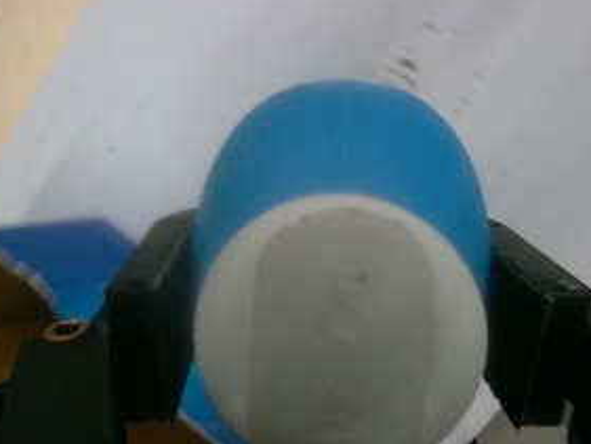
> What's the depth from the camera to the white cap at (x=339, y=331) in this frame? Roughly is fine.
6 centimetres.
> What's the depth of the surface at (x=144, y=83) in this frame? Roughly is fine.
40 centimetres.
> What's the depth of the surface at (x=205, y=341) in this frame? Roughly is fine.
7 centimetres.
